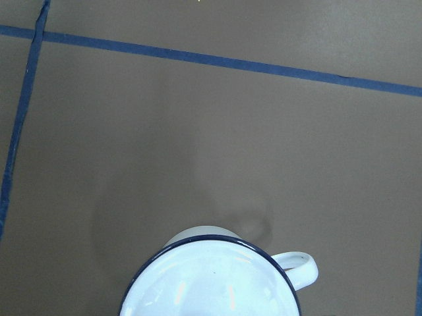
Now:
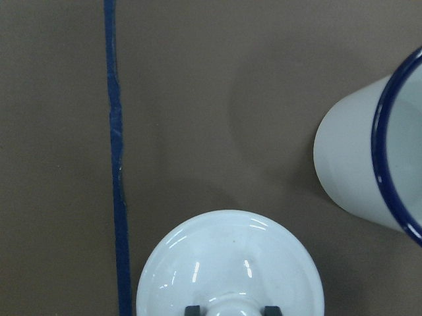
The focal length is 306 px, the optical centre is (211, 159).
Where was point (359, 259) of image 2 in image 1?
out of view
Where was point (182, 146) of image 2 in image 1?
[51, 243]
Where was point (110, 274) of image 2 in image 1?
out of view
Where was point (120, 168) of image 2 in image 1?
out of view
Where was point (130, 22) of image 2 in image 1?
[35, 135]
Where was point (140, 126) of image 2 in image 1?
[21, 220]
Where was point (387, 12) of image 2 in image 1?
[241, 166]
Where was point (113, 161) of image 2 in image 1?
out of view
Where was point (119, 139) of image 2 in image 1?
[1, 228]
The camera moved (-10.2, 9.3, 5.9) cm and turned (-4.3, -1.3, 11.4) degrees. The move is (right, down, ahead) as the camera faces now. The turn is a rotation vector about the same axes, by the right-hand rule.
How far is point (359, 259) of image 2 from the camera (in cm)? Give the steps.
Match in image 1: out of view, so can't triangulate
Depth ~ 23.1 cm
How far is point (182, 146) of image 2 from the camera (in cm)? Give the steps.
Match in image 1: (51, 243)
Lens distortion: small
With the camera's turn undone = (51, 243) rotated by (4.3, 1.3, -11.4) degrees = (80, 246)
Shift in x = 80 - 182 = -102 px
Pixels from centre = 80 - 211 = -131 px
Depth = (focal length * move right - pixels from centre * move ahead) / shift = (306 * (-10.2) - (-131) * 5.9) / (-102) = (-3121.2 - (-772.9)) / (-102) = -2348.3 / (-102) = 23.0 cm
